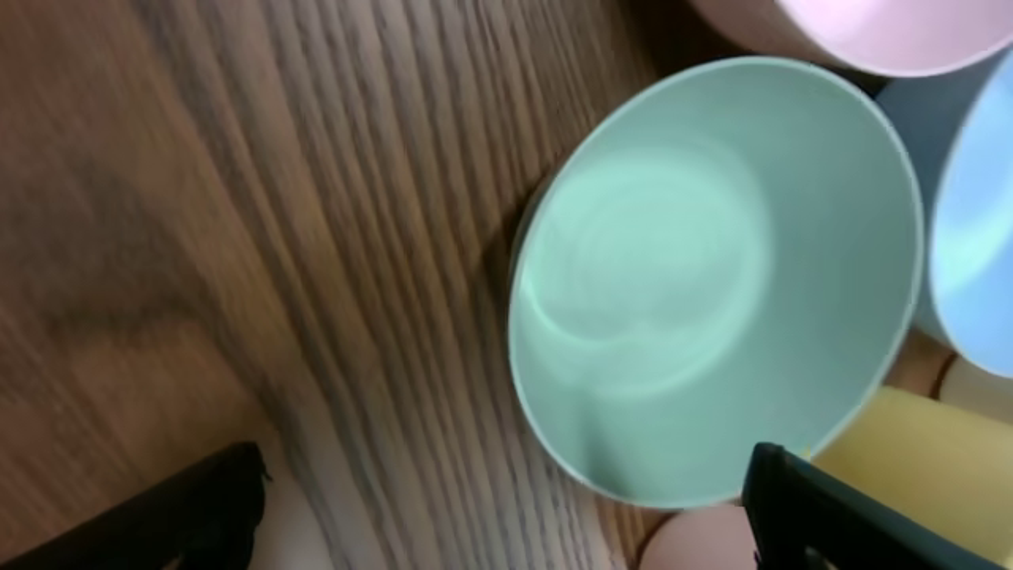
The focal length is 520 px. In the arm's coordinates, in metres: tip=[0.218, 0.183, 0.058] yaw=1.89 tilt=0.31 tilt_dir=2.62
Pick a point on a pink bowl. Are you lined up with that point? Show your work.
Pink bowl: at (898, 38)
Going straight down, the gripper lands at: (451, 334)
Error right in the image ≈ 0.125 m
Error up in the image ≈ 0.090 m
Image right, in the arm's axes = (cos(yaw), sin(yaw)) = (cos(1.89), sin(1.89)) = (-0.314, 0.949)
Image up, in the arm's axes = (-sin(yaw), cos(yaw)) = (-0.949, -0.314)
Move = error right × image right + error up × image up = 0.125 × (-0.314, 0.949) + 0.090 × (-0.949, -0.314) = (-0.125, 0.090) m
Target = tip + move = (0.218, 0.183) + (-0.125, 0.090) = (0.093, 0.273) m
Length of the move = √((-0.125)² + 0.090²) = 0.154 m
Lined up (within 0.02 m)? 0.154 ≥ 0.02, so no
